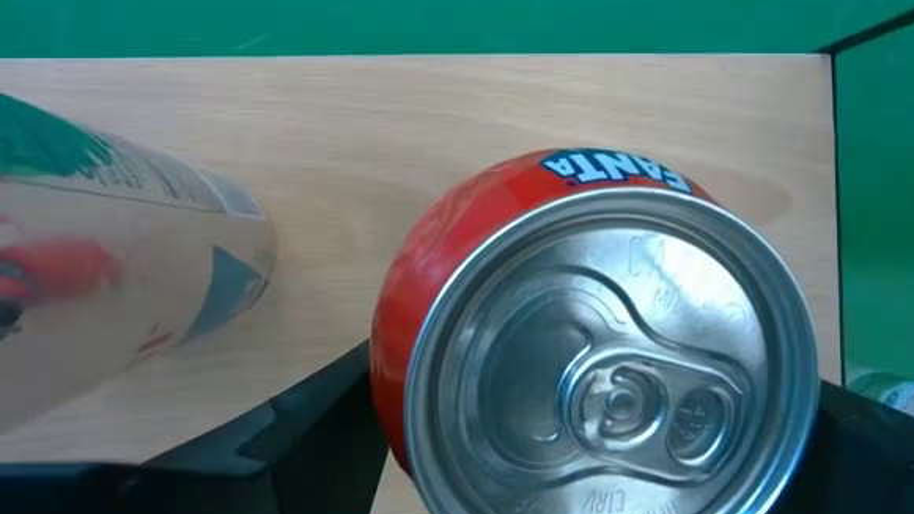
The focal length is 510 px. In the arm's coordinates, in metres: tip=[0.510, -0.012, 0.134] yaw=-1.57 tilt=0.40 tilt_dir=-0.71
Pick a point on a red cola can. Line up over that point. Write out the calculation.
Red cola can: pixel (595, 359)
Where the gripper would land: (554, 358)
Gap right in the image ≈ -0.008 m (as if seen from straight overhead; perspective puts the point's pixel right of the landing spot)
Gap up in the image ≈ 0.008 m
Image right, in the arm's axes = (cos(yaw), sin(yaw)) = (cos(-1.57), sin(-1.57)) = (0.001, -1.000)
Image up, in the arm's axes = (-sin(yaw), cos(yaw)) = (1.000, 0.001)
Move = gap right * image right + gap up * image up = -0.008 * (0.001, -1.000) + 0.008 * (1.000, 0.001) = (0.008, 0.008) m
New position = tip + move = (0.510, -0.012) + (0.008, 0.008) = (0.518, -0.004) m
Distance to move = sqrt(0.008^2 + 0.008^2) = 0.011 m
Lined up before the move (within 0.02 m)? 0.011 < 0.02, so yes
